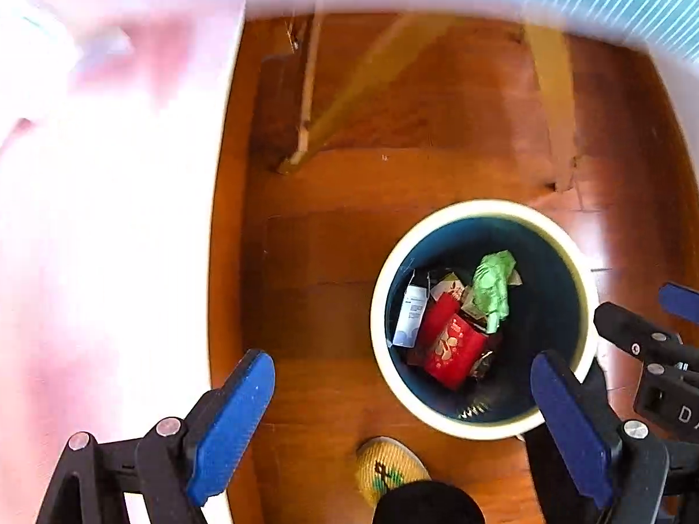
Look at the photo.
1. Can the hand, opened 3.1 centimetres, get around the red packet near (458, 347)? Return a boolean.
false
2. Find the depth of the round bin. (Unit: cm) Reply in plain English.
Roughly 39.4 centimetres from the viewpoint.
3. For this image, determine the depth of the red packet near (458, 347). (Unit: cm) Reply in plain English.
Roughly 45.5 centimetres from the viewpoint.
